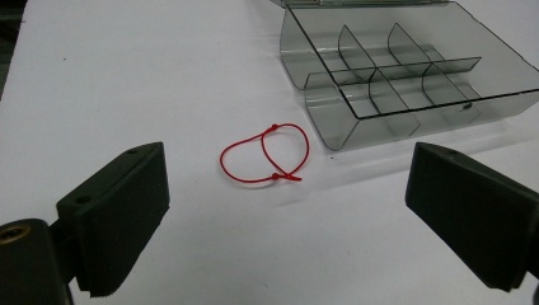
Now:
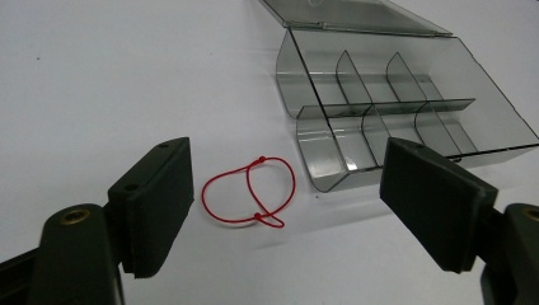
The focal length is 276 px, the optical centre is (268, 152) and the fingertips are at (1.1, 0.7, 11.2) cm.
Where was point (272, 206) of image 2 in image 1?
[288, 167]
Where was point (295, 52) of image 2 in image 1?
[297, 28]
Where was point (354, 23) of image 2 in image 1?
out of view
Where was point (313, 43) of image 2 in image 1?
[313, 22]
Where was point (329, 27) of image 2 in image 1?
[326, 3]
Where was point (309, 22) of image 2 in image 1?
[306, 0]
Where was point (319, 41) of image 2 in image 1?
[318, 18]
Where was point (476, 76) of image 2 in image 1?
[478, 35]
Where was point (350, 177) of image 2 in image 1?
[359, 126]
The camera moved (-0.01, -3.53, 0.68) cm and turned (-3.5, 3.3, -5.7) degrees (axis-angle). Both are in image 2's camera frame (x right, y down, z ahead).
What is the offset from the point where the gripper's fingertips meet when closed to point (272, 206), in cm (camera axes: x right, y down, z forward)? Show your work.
Match in image 1: (288, 167)
Lens distortion: small
With the camera's turn undone = (288, 167) rotated by (3.5, -3.3, 5.7) degrees = (271, 151)
Parallax in y = 151 - 206 = -55 px
Pixels from centre = 151 - 152 = -1 px
Depth = (focal length × move down - pixels from centre × move ahead) / parallax = (276 × (-3.53) - (-1) × 0.68) / (-55) = (-974.28 - (-0.68)) / (-55) = -973.6 / (-55) = 17.7 cm
Right of the camera = (x - centre x) × depth / focal length = (272 - 268) × 17.7 / 276 = 0.3 cm
Down from the camera = (y - centre y) × depth / focal length = (206 - 152) × 17.7 / 276 = 3.5 cm
From the fingertips = (right, down, depth) - fingertips = (0.3, 3.5, 17.7) - (1.1, 0.7, 11.2) = (-0.8, 2.8, 6.5) cm
Is that point where the fingertips would close? no
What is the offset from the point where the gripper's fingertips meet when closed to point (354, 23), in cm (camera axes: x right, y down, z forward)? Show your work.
Match in image 1: out of view, so can't triangulate
Estimated depth ≈ 23.2 cm
Right of the camera = (x - centre x) × depth / focal length = (354 - 268) × 23.2 / 276 = 7.2 cm
Down from the camera = (y - centre y) × depth / focal length = (23 - 152) × 23.2 / 276 = -10.8 cm
From the fingertips = (right, down, depth) - fingertips = (7.2, -10.8, 23.2) - (1.1, 0.7, 11.2) = (6.1, -11.5, 12.0) cm
Is that point where the fingertips would close? no
